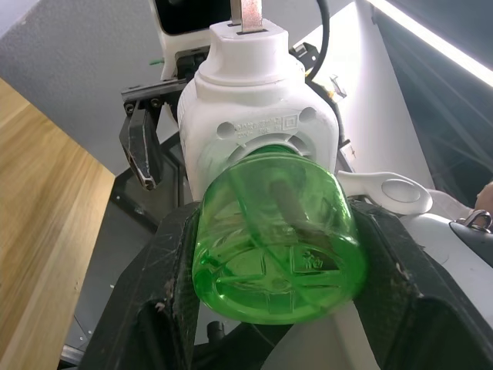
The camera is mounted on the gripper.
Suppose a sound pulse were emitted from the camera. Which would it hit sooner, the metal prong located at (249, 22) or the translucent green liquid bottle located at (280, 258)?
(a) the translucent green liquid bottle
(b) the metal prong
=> a
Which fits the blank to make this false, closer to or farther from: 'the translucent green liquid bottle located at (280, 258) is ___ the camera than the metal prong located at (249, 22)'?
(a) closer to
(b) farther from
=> b
